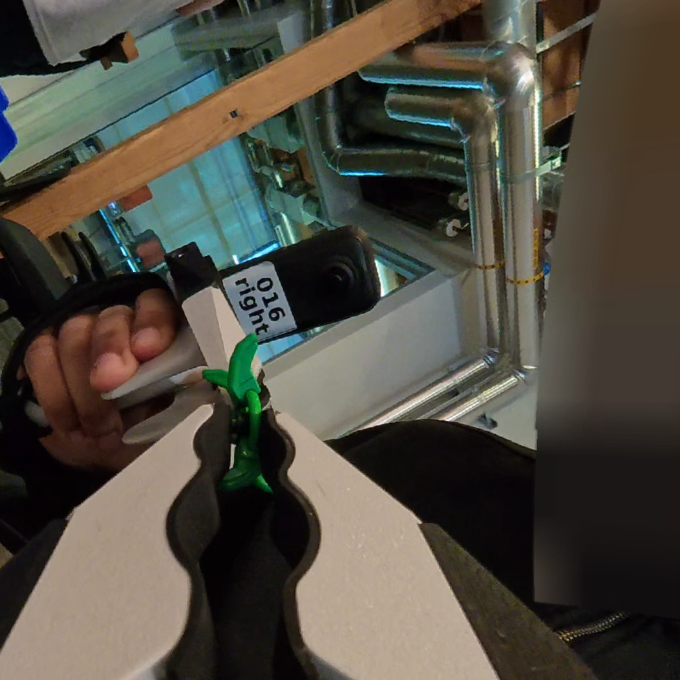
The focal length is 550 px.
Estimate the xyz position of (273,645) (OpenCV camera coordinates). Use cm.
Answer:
(-3.1, 14.4, 23.3)

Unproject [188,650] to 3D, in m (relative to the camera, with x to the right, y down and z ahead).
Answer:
(-0.020, 0.040, 0.063)

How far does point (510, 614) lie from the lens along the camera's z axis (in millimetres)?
75

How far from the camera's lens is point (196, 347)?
194mm

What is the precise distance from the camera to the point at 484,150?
9.720 ft

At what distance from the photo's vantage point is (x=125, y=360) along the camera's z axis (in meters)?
0.202

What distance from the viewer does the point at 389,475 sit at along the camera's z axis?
13.53 inches

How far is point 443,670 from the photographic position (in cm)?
6.5

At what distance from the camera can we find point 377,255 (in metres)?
4.218

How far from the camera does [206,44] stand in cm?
520.6

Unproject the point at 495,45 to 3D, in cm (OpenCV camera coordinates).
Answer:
(58.2, -112.1, 270.7)

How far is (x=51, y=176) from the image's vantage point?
257.3 centimetres
